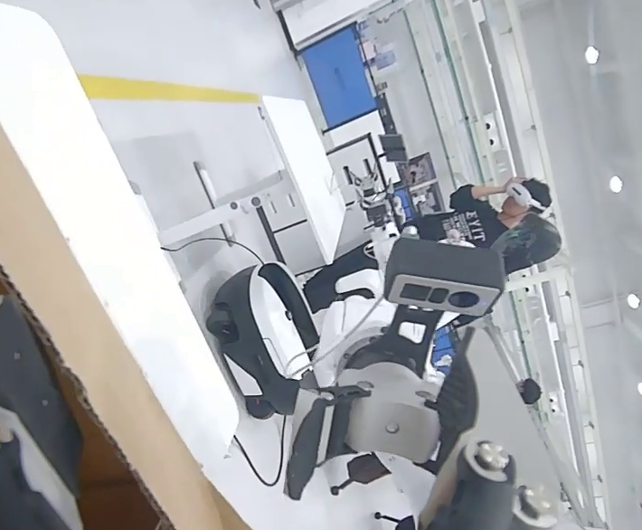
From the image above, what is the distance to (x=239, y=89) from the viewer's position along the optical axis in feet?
11.863

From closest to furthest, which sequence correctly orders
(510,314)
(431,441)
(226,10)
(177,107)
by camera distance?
(431,441), (177,107), (226,10), (510,314)

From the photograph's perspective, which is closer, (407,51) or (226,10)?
(226,10)

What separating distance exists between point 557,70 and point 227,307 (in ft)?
20.952

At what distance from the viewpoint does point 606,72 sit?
627.0 cm

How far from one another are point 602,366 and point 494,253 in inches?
307.14

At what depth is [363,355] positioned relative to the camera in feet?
1.138

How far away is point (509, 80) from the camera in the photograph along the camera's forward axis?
255.07 inches

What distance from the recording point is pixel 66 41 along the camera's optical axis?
159.4cm

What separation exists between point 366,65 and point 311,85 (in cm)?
79.0

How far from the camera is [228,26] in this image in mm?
3860

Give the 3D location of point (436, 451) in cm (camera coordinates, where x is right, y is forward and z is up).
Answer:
(7.3, 27.6, -11.8)

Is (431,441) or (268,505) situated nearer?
(431,441)

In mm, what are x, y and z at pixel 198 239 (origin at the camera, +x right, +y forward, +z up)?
(-591, 2073, 130)

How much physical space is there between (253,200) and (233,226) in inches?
40.89

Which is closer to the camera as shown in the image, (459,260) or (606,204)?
(459,260)

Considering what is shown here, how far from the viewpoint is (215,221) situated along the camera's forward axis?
161.6cm

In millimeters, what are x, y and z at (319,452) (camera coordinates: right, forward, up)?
(0, 251, -112)

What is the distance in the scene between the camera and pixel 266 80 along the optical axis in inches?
179.05

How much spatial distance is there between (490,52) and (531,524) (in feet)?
24.253

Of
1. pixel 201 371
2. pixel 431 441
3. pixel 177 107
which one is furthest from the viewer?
pixel 177 107

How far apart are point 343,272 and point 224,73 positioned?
2037mm

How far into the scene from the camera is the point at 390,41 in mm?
6584
